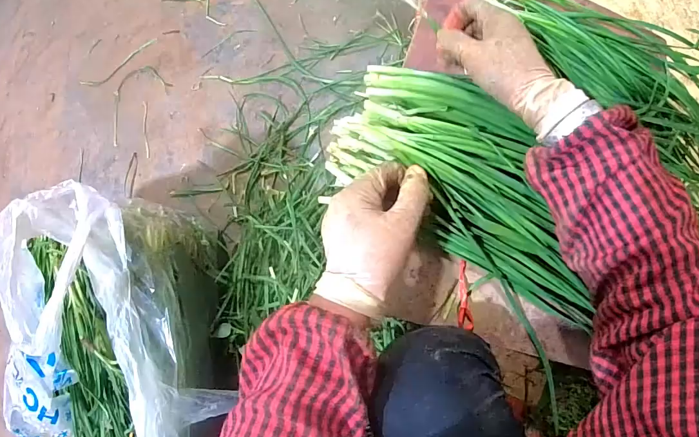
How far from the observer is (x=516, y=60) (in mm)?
270

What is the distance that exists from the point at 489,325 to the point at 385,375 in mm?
145

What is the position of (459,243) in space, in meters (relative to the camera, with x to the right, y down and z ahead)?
(0.106, 0.023, 0.374)

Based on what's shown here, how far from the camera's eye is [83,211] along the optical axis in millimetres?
378

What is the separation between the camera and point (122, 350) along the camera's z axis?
44.3 cm

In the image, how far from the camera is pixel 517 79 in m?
0.269

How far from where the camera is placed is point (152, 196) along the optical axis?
2.601 feet

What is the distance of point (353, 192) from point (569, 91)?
0.187m

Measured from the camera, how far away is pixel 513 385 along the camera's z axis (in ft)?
2.160

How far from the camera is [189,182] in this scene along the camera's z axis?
0.781m

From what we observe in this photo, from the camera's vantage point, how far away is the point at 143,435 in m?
0.421

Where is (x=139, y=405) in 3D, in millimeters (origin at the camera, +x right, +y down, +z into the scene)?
(-285, 235, 430)

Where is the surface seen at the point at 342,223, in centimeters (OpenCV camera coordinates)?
(-0.5, 0.4, 30.7)

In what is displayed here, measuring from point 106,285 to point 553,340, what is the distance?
553 millimetres

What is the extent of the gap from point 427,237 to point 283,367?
203 millimetres

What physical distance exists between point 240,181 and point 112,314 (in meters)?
0.385

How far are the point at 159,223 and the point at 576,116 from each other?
0.544m

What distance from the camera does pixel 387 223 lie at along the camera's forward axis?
29.3 cm
